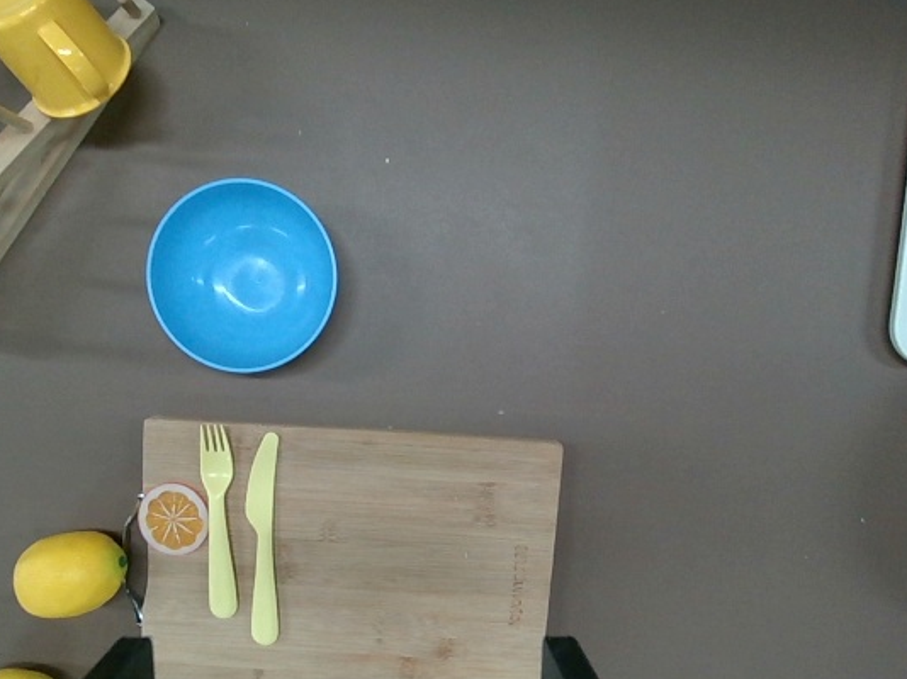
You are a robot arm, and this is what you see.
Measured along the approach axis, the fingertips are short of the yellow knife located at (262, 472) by 354mm.
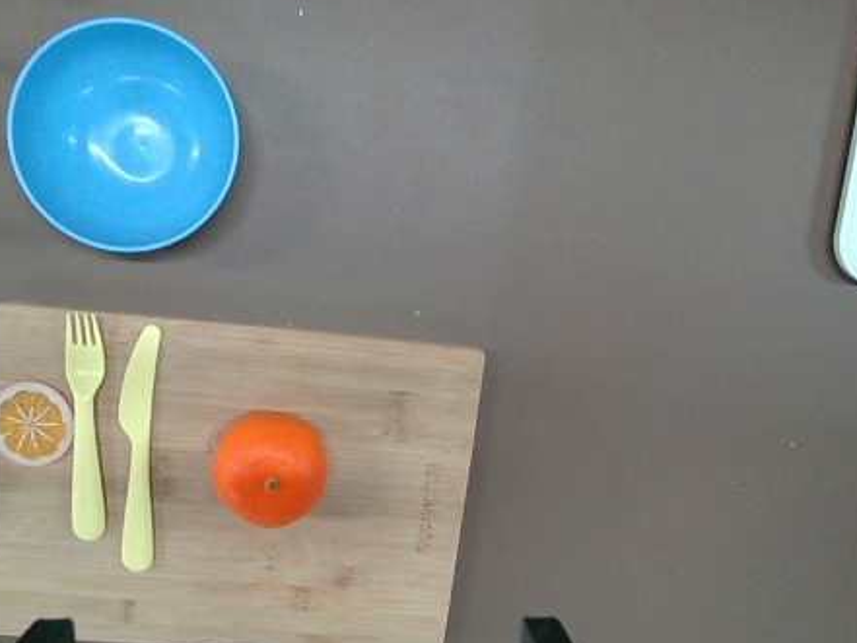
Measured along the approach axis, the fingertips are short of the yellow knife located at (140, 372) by 345mm.
